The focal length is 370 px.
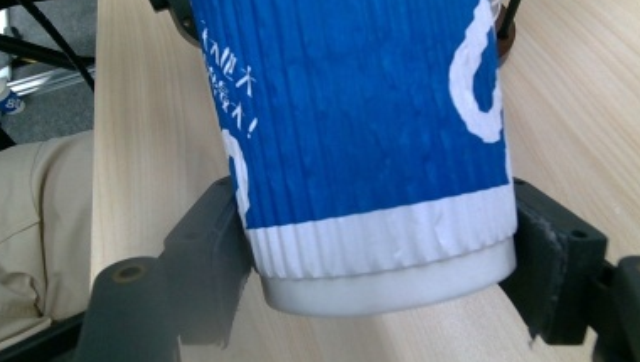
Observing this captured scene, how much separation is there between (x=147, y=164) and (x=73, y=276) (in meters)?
0.157

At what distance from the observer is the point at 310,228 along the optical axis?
67 mm

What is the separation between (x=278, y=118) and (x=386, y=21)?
0.024m

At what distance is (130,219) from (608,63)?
0.325 metres

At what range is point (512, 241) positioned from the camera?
0.248ft

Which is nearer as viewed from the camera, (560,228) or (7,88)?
(560,228)

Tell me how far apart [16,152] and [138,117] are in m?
0.177

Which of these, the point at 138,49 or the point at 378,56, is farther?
the point at 138,49

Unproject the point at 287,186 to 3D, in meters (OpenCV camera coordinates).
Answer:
(-0.006, 0.001, 0.067)

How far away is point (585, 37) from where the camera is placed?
253 millimetres

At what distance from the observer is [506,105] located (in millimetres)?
231

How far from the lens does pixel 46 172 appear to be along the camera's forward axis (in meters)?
0.325

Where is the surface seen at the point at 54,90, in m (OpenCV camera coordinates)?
(-0.933, -0.320, 1.304)

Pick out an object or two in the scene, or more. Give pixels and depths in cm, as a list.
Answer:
- ribbed blue cup [347, 117]: 6.2 cm

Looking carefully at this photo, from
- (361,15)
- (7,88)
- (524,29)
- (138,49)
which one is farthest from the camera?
(7,88)

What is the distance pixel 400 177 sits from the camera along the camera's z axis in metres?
0.064

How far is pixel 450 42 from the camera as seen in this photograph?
0.202ft

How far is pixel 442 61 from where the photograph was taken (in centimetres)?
6.2
